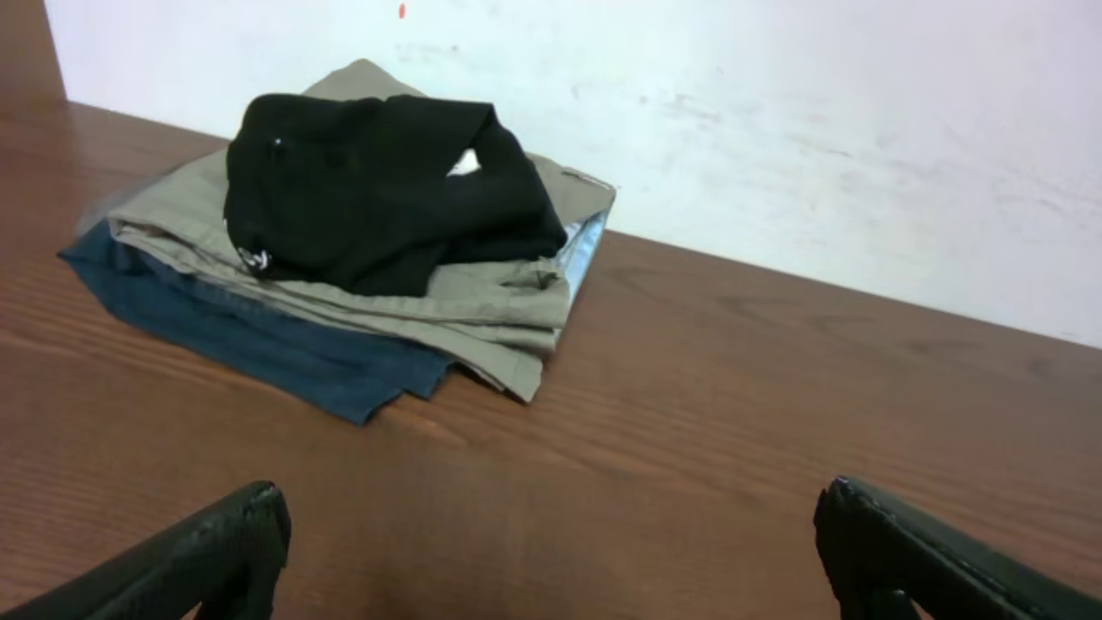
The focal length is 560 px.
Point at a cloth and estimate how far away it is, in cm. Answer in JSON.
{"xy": [353, 212], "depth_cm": 33.1}
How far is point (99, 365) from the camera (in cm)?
30.4
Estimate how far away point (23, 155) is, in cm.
46.9
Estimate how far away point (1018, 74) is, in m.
0.50
